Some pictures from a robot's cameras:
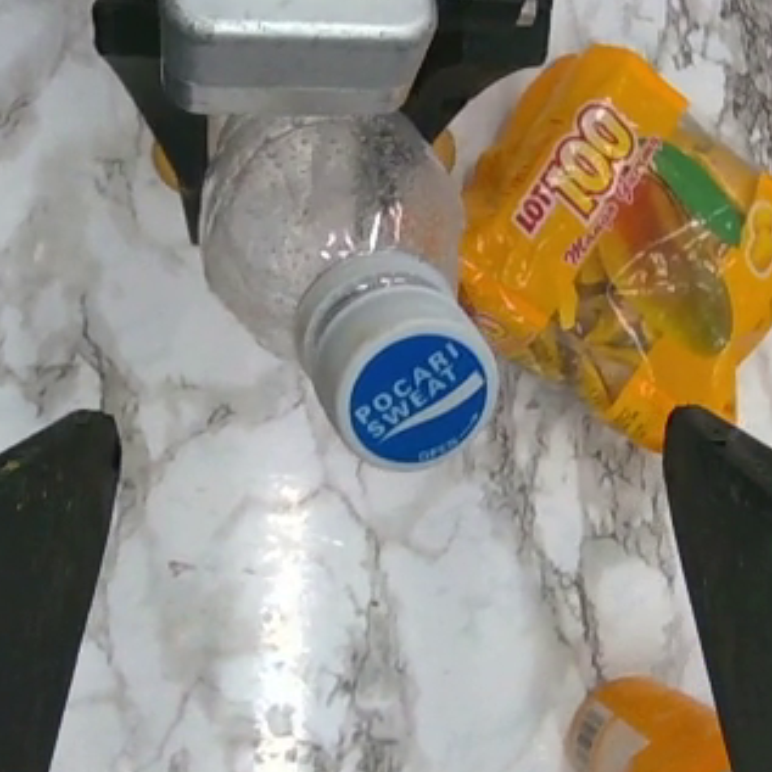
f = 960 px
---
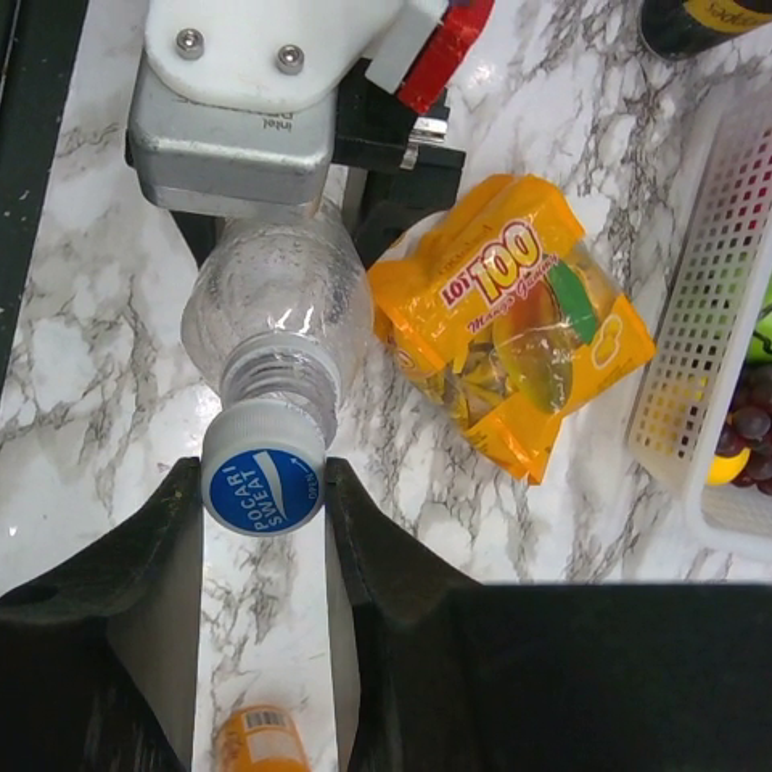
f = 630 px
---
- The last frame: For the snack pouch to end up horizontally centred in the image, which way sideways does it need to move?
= left
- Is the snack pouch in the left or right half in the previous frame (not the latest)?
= right
